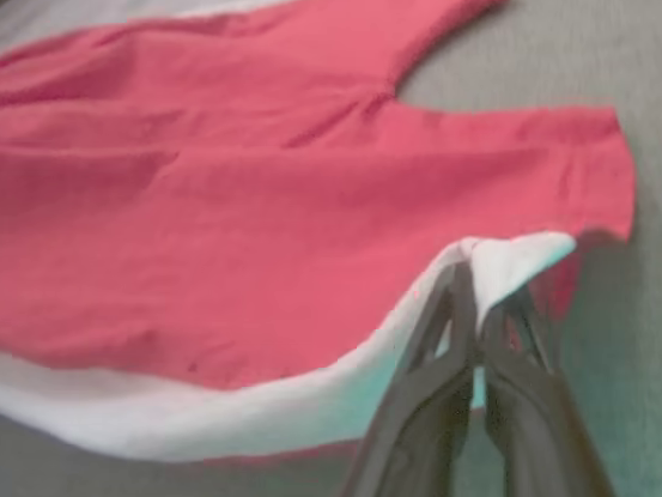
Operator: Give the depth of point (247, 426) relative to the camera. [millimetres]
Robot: approx. 149 mm
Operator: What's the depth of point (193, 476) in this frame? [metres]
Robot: approx. 0.180 m
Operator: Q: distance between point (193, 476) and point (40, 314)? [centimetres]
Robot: approx. 6.1 cm
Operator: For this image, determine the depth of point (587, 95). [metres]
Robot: approx. 0.205 m
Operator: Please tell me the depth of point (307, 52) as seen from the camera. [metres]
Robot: approx. 0.291 m
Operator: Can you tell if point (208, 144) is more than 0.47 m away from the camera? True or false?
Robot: false
